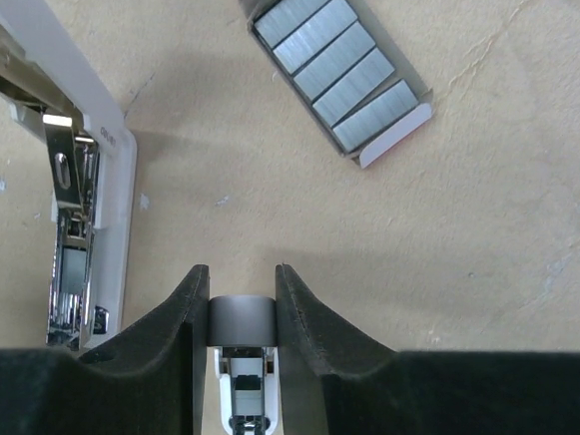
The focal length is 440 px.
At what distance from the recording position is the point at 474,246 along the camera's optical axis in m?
0.202

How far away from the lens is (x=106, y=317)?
0.625ft

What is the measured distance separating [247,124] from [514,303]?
0.146 m

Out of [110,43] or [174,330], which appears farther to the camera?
[110,43]

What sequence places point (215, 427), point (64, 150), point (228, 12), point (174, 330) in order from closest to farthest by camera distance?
point (174, 330) → point (64, 150) → point (228, 12) → point (215, 427)

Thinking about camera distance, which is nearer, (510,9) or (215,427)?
(510,9)

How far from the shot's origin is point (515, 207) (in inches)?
7.85

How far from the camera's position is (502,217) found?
0.656ft

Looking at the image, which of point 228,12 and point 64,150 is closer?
point 64,150

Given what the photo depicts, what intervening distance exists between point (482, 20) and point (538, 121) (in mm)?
48

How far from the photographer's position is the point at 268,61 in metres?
0.189

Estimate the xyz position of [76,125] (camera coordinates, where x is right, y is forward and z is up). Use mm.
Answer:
(-76, 147, 33)

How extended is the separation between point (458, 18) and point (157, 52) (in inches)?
5.05

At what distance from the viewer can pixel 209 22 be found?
0.611 ft

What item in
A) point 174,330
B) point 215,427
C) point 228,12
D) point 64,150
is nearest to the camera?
point 174,330

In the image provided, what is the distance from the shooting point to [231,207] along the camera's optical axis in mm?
197

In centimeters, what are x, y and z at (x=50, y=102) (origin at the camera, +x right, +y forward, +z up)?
(-7.4, 12.8, 3.6)

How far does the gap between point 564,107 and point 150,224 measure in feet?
0.613

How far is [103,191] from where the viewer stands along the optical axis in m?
0.168

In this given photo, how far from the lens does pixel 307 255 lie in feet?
0.659

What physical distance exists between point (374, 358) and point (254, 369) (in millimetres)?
119

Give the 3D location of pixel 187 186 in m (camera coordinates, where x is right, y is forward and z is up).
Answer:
(-0.047, 0.196, 0.014)

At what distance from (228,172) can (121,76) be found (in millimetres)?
64
